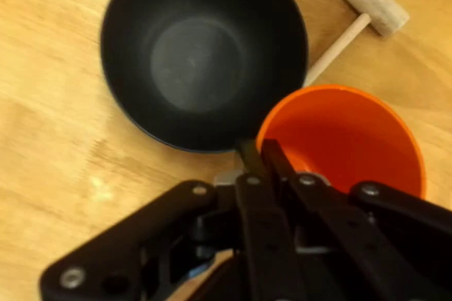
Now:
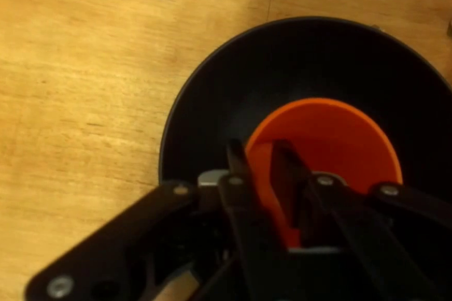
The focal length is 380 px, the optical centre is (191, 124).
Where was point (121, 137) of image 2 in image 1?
[87, 7]
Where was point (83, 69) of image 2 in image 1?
out of view
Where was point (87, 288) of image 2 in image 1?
on the gripper
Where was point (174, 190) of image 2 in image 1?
on the gripper
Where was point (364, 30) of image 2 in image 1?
out of view
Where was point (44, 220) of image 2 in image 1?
[18, 48]
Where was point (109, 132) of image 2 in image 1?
[79, 1]
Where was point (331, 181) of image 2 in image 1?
on the gripper
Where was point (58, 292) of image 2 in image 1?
on the gripper
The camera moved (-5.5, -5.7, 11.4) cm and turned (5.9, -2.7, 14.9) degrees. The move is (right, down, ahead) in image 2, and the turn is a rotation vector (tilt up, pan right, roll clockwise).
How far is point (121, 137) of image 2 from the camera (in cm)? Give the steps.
Same point in image 1: (87, 7)
Lens distortion: small
Corrected for the turn = (87, 7) rotated by (-5.9, 2.7, -14.9) degrees = (87, 76)
Shift in y = 76 - 137 = -61 px
Pixels from centre = 76 - 124 = -48 px
Depth = (focal length * move down - pixels from centre * move ahead) / shift = (380 * (-5.7) - (-48) * 11.4) / (-61) = (-2166 - (-547.2)) / (-61) = -1618.8 / (-61) = 26.5 cm
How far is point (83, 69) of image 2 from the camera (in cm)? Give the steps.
Same point in image 1: out of view, so can't triangulate
Estimated depth ~ 27.7 cm
